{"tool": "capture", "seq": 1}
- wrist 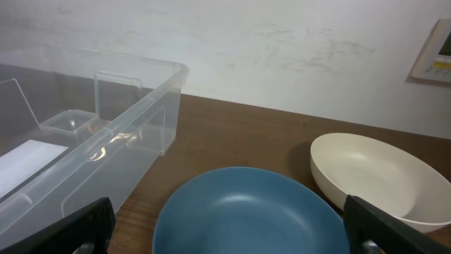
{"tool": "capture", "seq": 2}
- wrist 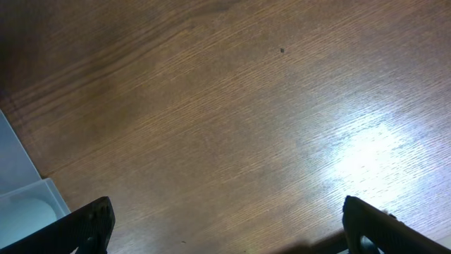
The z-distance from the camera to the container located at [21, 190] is 11.7 inches.
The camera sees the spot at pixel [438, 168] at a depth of 11.1 inches.
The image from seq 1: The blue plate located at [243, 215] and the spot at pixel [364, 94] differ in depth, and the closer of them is the blue plate located at [243, 215].
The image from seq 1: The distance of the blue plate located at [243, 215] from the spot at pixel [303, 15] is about 17.3 inches.
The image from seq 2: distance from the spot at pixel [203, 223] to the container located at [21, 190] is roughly 9.5 inches
